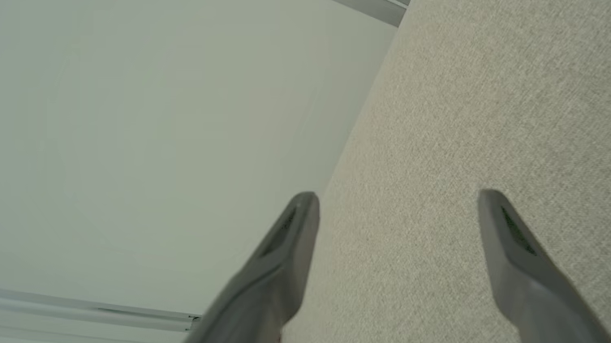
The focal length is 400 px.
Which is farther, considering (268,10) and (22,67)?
(22,67)

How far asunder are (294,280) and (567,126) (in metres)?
0.144

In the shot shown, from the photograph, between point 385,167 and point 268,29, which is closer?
point 385,167

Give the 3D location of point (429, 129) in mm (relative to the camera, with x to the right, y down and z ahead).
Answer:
(89, -30, 277)

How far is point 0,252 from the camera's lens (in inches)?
43.53

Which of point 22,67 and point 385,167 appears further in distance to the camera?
point 22,67

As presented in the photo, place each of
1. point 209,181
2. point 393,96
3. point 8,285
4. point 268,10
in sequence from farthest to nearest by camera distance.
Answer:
point 8,285, point 209,181, point 268,10, point 393,96

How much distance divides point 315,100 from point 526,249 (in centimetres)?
78.8

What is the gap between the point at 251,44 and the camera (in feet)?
2.584

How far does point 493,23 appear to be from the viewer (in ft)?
0.757

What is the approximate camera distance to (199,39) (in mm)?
788

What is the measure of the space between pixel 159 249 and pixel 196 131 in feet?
1.191

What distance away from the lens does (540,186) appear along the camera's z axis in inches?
6.61

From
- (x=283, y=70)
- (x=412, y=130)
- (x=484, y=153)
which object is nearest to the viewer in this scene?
(x=484, y=153)

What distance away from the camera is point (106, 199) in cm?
100.4

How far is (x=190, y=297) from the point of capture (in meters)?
1.195

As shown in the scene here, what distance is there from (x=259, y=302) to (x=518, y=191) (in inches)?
5.95

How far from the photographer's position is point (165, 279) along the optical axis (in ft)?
3.772

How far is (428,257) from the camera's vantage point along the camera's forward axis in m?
0.243

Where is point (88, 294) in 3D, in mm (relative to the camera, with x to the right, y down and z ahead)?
(-568, 329, 1180)

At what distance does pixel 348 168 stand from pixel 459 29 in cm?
23.1

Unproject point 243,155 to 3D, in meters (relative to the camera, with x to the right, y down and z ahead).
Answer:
(-0.134, -0.036, 0.931)

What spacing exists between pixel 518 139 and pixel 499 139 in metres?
0.014
